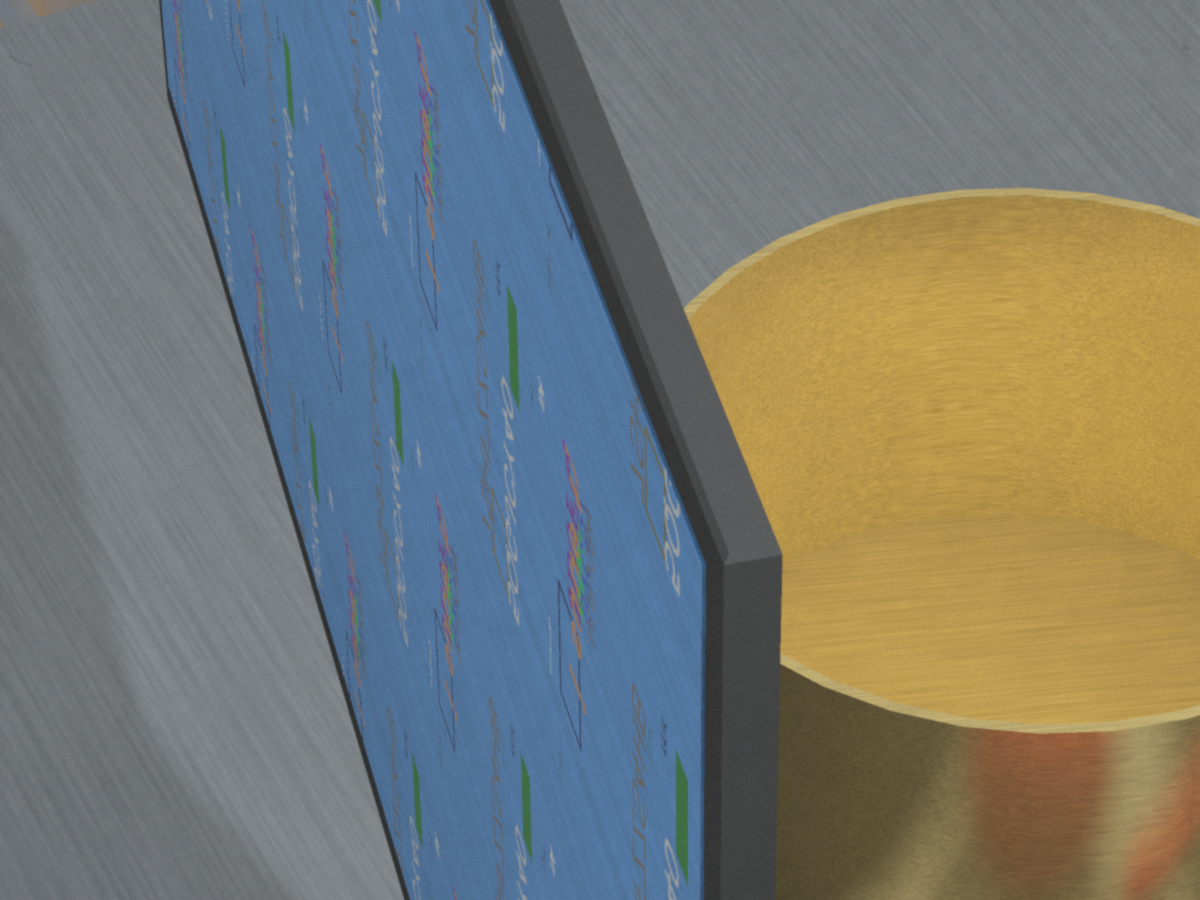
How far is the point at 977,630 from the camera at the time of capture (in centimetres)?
130.6

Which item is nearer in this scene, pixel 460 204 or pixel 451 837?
pixel 460 204

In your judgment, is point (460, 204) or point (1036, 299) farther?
point (1036, 299)

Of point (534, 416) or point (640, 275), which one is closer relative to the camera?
point (640, 275)

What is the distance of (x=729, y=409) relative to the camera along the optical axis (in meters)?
1.271

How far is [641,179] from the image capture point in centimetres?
145.9

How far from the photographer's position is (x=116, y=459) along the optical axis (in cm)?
136.9

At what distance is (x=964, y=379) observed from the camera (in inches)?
51.51

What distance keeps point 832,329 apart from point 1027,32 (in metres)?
0.259

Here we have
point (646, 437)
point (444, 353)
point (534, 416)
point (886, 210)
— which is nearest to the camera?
point (646, 437)

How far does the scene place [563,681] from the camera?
777mm

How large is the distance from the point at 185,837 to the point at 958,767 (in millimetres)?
231

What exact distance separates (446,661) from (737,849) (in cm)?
24.2

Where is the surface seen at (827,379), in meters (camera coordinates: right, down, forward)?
(0.061, -0.019, 1.293)

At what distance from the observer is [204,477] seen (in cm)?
136.3

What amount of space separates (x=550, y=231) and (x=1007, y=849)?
0.464 m

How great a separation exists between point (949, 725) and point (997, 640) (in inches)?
7.09

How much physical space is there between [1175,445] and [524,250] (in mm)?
588

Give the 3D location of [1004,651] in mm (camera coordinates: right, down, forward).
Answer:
(108, 54, 1300)

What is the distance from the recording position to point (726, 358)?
1259 millimetres

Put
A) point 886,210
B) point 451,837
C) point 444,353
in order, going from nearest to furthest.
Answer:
point 444,353 → point 451,837 → point 886,210

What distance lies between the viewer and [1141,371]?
51.06 inches

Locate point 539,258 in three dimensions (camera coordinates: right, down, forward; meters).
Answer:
(-0.009, -0.029, 0.731)
